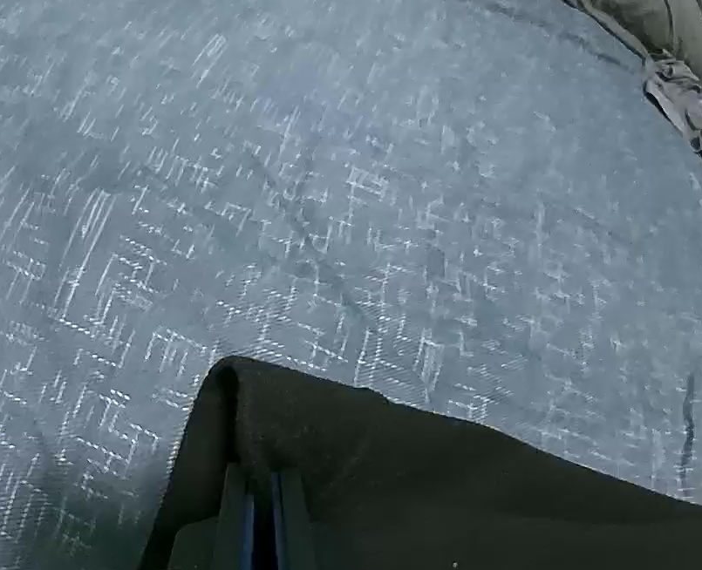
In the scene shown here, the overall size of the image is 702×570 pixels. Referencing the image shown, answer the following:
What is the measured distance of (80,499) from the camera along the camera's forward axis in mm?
129

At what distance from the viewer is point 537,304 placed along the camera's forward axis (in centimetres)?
25.0

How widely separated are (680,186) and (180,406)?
47.3 cm

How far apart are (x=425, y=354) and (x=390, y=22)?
265 mm

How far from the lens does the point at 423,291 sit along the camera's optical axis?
0.738 feet

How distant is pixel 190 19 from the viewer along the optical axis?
0.28m

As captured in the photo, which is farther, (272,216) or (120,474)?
(272,216)

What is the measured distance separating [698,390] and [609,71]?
0.37 meters

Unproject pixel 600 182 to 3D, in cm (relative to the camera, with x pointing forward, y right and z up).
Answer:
(34.4, 17.7, 7.4)

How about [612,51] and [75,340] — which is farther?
[612,51]

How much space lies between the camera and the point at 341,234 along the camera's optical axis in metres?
0.23

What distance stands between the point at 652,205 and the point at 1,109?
1.403ft

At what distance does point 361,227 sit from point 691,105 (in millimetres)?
579

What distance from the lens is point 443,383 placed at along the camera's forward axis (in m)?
0.20

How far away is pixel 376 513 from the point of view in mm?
142

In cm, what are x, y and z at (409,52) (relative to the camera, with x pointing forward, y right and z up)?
(33.9, 4.4, 15.7)

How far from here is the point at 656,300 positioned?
0.30 metres

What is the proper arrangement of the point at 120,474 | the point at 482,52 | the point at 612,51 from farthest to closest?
the point at 612,51 > the point at 482,52 > the point at 120,474

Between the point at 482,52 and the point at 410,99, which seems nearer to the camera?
the point at 410,99

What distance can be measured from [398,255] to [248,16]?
189 mm

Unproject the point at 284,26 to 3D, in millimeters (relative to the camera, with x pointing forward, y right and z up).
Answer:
(308, -36, 163)

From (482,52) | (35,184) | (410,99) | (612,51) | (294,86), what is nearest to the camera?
(35,184)

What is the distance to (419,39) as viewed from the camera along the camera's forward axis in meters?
0.36
